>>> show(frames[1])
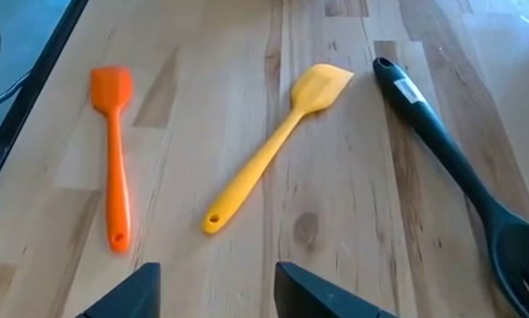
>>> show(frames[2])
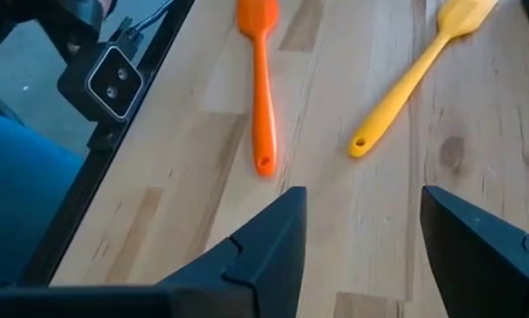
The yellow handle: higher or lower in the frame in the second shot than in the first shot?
higher
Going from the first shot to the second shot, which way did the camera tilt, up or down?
down
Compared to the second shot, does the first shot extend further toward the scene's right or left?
right
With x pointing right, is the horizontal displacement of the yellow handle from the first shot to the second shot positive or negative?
positive
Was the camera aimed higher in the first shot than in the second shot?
yes
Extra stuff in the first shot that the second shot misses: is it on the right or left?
right
